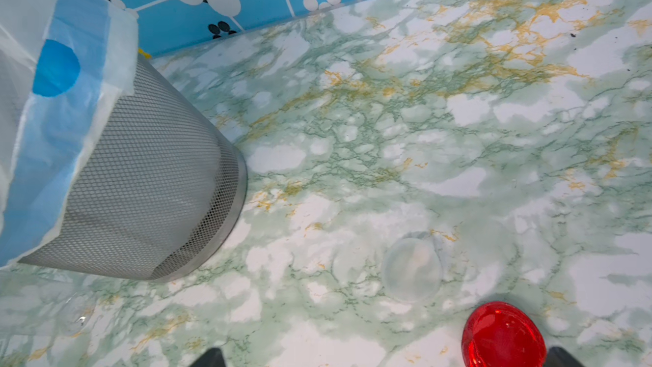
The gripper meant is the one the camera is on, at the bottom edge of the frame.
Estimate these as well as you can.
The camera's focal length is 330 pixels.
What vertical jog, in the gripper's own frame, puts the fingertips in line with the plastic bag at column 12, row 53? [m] 0.065 m up
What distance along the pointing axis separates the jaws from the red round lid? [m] approximately 0.115 m
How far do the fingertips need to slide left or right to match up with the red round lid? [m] 0.097 m to the right
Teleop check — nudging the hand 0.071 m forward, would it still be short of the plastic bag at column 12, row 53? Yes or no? yes
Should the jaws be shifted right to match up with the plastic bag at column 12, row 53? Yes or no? no
